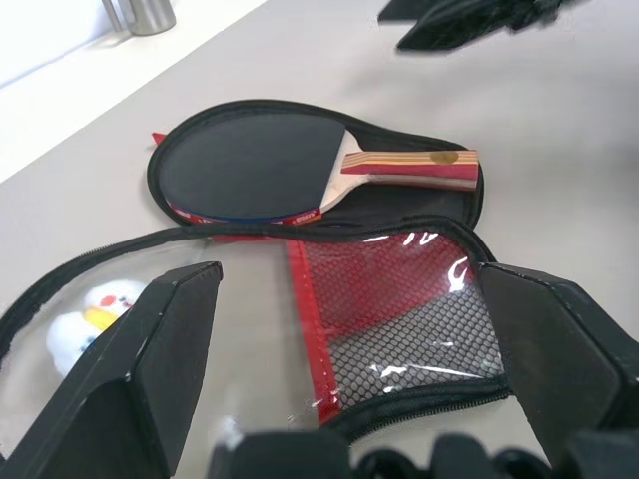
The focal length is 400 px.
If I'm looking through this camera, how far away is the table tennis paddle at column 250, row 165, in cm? The table tennis paddle at column 250, row 165 sits about 31.3 centimeters away.
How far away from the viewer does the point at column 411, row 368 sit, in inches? 7.2 inches, roughly.
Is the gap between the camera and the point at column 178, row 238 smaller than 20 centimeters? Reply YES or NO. NO
